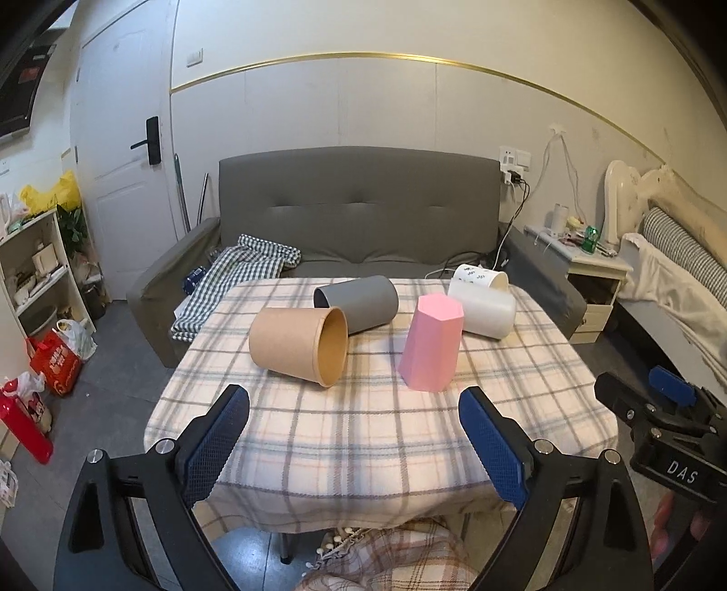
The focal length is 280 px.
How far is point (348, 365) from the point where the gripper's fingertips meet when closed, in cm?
20.9

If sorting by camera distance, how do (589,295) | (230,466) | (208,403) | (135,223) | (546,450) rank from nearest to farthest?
(546,450) < (230,466) < (208,403) < (589,295) < (135,223)

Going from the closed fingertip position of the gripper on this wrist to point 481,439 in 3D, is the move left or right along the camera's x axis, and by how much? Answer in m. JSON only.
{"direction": "right", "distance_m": 0.047}

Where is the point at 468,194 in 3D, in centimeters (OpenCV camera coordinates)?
(45.1, -45.9, 96.3)

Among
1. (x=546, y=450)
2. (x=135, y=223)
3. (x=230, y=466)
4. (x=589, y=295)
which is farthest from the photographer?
(x=135, y=223)

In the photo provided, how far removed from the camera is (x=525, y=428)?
0.801 feet

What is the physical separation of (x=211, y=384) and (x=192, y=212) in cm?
118.8

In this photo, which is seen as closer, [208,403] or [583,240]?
[208,403]

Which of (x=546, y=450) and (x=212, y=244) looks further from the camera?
(x=212, y=244)

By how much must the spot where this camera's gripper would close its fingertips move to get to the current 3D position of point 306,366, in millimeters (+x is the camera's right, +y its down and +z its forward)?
(-46, 19, 139)

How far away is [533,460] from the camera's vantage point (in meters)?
0.06

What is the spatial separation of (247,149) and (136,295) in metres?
0.76

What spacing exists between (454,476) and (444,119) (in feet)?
3.92

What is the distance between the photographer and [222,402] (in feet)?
0.30

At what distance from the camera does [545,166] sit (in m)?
0.95

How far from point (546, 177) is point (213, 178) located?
1558 millimetres

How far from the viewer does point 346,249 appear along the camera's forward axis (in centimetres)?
107.3

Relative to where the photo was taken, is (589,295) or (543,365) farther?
(589,295)

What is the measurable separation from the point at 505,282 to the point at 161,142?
1.50 metres

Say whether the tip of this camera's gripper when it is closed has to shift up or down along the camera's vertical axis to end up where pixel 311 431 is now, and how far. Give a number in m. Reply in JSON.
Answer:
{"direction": "down", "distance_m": 0.084}

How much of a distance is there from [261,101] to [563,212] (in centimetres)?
142.0

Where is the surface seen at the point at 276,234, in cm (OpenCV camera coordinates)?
(-30.3, -30.5, 105.8)

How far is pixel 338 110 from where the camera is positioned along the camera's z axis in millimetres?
905

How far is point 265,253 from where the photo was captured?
3.407 feet

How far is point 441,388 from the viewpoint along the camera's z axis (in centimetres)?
29.9

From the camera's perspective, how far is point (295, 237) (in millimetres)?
1060

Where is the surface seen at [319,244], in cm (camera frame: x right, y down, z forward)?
(-13.1, -26.0, 106.9)
